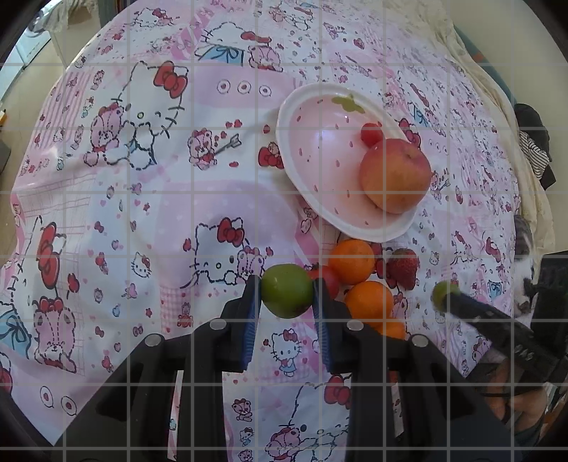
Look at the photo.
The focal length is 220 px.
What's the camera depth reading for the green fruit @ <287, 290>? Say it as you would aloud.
eleven centimetres
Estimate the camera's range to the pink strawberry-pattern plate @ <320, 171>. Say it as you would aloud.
twenty-three centimetres
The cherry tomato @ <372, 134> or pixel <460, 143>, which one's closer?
the cherry tomato @ <372, 134>
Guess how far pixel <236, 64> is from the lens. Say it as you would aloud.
nineteen centimetres
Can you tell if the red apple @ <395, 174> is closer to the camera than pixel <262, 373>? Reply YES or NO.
NO
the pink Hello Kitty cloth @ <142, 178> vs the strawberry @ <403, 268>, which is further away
the strawberry
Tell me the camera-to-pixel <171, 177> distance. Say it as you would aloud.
sixteen centimetres
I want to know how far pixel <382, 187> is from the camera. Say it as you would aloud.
twenty centimetres
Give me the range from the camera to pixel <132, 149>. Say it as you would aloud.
sixteen centimetres
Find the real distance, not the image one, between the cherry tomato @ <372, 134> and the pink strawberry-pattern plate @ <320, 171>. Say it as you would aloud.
nine centimetres
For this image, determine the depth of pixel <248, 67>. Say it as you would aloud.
twenty centimetres
